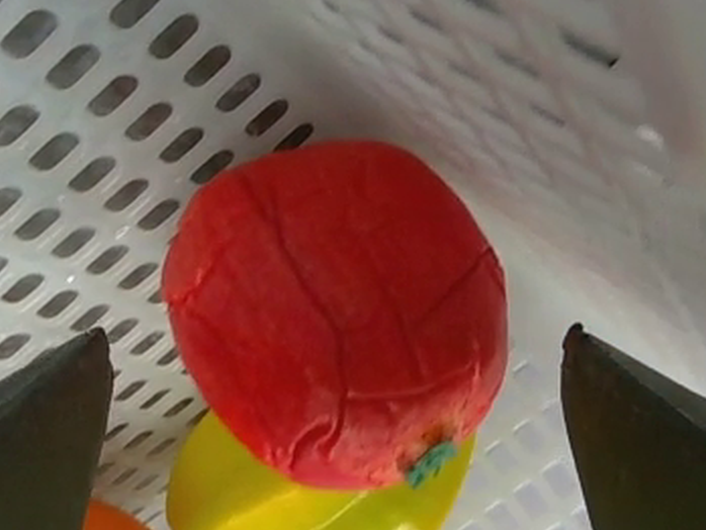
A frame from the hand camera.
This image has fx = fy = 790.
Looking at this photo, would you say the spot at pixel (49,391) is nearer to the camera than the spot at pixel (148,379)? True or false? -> true
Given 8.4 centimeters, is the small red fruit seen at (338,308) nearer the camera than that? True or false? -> false
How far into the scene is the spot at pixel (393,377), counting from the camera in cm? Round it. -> approximately 13 centimeters
